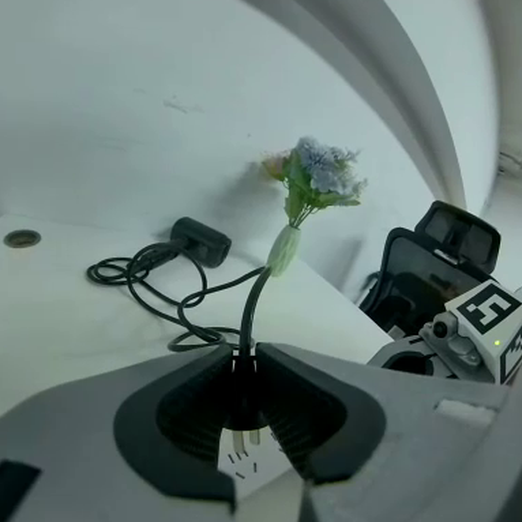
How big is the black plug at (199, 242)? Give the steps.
Real size: about 12.6 cm
Opposite edges: (172, 229), (225, 255)
Size in pixels = sqrt((225 - 172)^2 + (255 - 229)^2) = 59 px
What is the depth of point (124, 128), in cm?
34.7
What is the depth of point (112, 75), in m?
0.29
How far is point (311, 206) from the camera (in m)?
0.44
